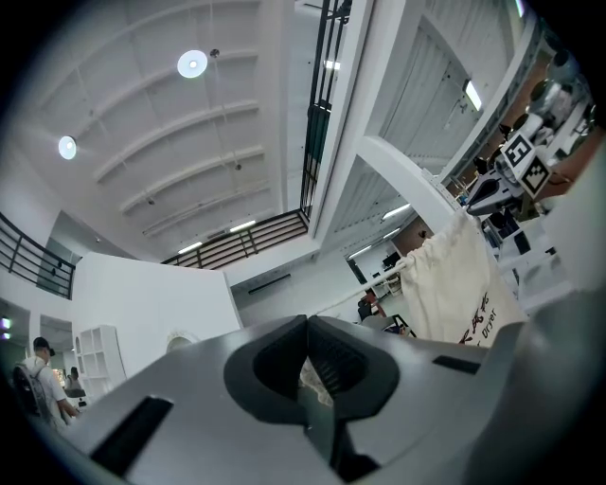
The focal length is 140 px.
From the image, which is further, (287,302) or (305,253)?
(287,302)

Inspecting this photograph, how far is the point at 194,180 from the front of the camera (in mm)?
3816

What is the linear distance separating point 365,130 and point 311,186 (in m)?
1.92

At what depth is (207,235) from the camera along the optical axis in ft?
18.58

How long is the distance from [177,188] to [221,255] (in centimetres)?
315.0

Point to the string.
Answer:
(384, 278)

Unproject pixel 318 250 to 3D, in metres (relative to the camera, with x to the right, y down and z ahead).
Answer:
(0.306, 0.148, 3.461)

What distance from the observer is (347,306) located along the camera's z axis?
3935 millimetres

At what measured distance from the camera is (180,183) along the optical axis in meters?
3.59

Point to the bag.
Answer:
(463, 283)

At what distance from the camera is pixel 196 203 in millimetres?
4488

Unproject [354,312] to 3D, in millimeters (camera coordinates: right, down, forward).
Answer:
(1426, 1993, 3875)

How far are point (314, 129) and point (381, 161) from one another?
1.51 metres

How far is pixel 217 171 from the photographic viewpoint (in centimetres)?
403.7

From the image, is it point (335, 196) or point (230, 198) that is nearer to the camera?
point (335, 196)

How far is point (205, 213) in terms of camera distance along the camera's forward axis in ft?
16.38

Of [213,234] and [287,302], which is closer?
[287,302]

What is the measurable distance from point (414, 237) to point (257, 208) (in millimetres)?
7279

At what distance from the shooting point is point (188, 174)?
3469 mm
